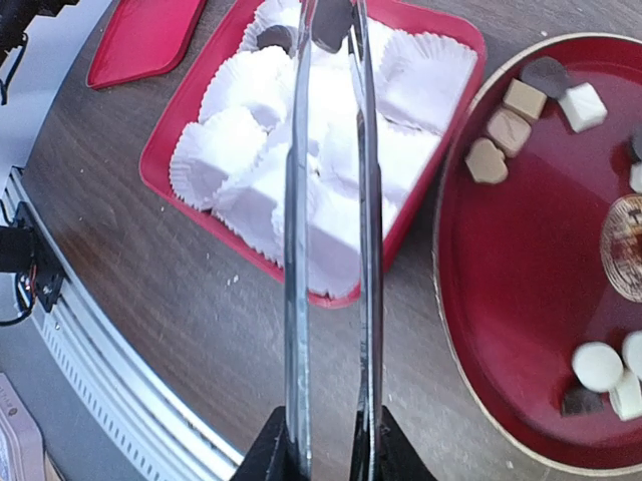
Estimate the camera's range to the round red plate at (522, 271). Use inches.
Answer: roughly 7.4 in
Give me the depth of point (494, 363). Use inches.
Answer: roughly 7.4 in
Is point (178, 233) at a shallower depth than point (548, 127)?
Answer: nope
depth of the red box at (161, 165)
Use inches.
Answer: roughly 9.4 in
